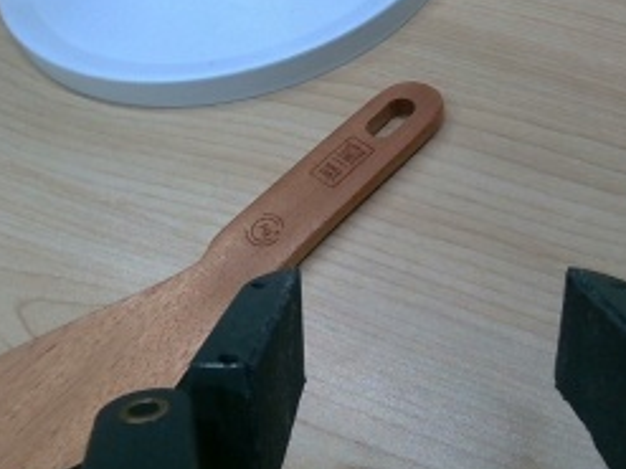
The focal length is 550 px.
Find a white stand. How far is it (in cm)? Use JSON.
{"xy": [155, 39], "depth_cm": 21.3}
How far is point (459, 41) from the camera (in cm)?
20.9
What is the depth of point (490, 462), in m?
0.135
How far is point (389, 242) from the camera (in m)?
0.169
